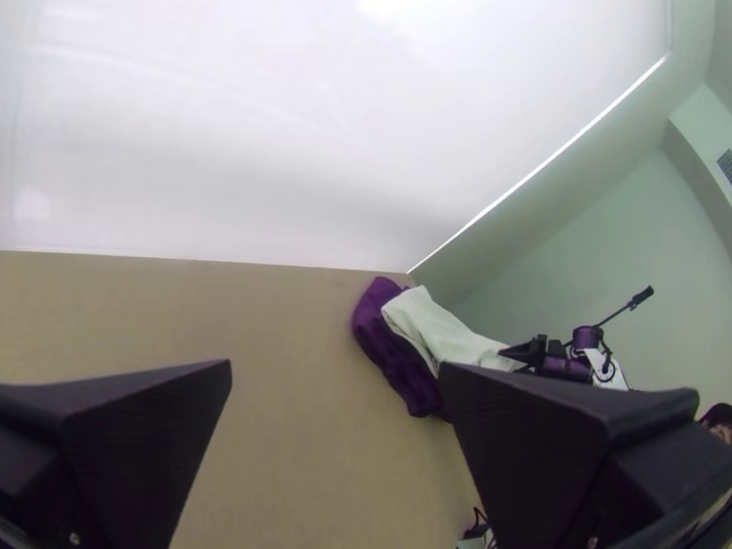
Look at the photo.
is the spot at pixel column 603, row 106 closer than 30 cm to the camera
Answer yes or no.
no
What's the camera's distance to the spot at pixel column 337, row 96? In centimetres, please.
51.1
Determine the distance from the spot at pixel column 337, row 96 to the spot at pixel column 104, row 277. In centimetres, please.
44.8
